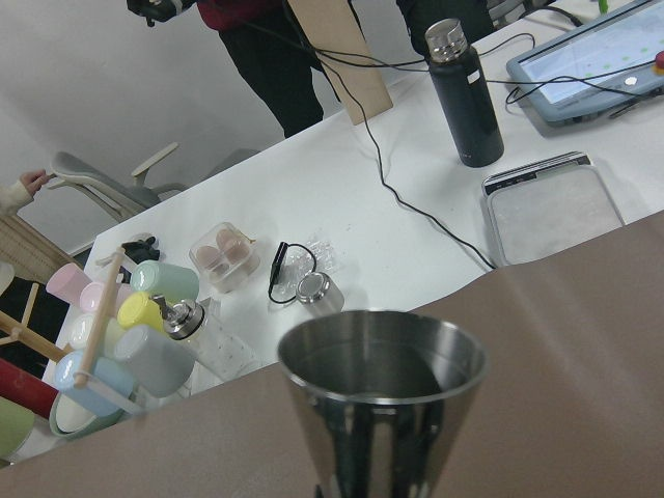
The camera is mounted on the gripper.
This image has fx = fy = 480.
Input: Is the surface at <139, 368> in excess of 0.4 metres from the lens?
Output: Yes.
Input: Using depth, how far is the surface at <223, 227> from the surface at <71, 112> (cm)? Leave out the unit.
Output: 174.8
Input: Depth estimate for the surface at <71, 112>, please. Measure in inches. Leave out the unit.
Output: 86.2
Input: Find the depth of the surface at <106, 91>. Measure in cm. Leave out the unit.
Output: 216.4
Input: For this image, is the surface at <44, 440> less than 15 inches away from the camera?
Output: No.
